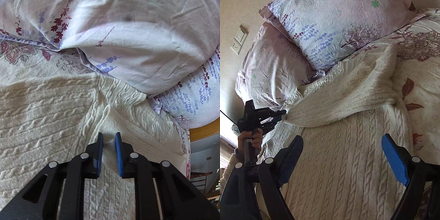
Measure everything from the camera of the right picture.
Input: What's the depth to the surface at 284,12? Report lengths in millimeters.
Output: 293 millimeters.
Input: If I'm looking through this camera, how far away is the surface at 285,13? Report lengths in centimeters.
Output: 29 centimeters.
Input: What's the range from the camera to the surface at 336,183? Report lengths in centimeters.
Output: 14 centimeters.
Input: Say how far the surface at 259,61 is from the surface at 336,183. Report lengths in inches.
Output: 19 inches.
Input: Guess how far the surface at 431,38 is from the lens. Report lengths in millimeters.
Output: 150 millimeters.
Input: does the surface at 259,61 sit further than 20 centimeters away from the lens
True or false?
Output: True.
